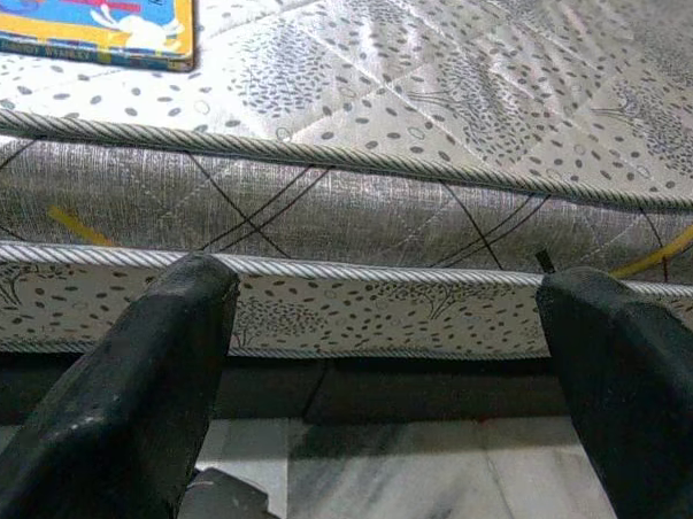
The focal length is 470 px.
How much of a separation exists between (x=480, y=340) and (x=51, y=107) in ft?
1.169

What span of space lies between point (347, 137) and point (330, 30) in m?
0.113

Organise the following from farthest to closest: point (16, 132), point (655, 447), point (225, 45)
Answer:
point (225, 45) > point (16, 132) > point (655, 447)

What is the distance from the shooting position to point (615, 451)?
74 millimetres

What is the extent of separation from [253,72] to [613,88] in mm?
305

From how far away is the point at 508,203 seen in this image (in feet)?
0.972

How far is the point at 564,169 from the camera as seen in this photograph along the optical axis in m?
0.318

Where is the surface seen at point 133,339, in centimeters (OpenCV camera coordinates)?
(-2.9, 1.1, 6.4)

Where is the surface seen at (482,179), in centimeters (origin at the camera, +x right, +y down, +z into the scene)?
(8.3, -4.9, 28.7)

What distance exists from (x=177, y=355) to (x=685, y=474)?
0.069 meters

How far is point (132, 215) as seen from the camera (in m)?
0.258

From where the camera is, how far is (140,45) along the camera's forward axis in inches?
11.09

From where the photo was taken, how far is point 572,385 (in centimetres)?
8.8

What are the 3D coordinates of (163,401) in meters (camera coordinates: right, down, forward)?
(-0.025, 0.019, 0.064)

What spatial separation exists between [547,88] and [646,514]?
368mm

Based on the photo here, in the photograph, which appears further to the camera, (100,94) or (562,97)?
(562,97)

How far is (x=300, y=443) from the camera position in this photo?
1.939ft

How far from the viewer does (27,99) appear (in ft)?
0.804

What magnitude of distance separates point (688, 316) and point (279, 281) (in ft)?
1.177

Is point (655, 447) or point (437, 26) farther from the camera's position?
point (437, 26)

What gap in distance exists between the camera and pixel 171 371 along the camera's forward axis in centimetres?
6.6

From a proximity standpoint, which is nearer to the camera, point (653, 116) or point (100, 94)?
point (100, 94)

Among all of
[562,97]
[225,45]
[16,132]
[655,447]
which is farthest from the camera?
[562,97]
